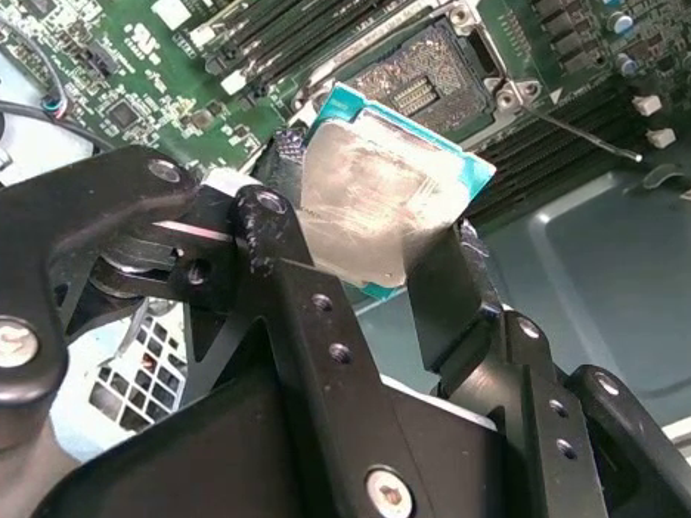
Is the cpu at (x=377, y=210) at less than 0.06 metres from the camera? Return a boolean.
False
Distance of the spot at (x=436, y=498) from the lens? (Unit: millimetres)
~75 millimetres.
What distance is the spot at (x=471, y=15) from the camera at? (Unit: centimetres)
~25.1 centimetres.
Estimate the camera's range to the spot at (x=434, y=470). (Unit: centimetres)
~7.9 centimetres.
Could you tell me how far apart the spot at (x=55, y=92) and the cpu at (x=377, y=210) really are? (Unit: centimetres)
~19.0 centimetres.
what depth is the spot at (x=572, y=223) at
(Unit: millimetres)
~301 millimetres.
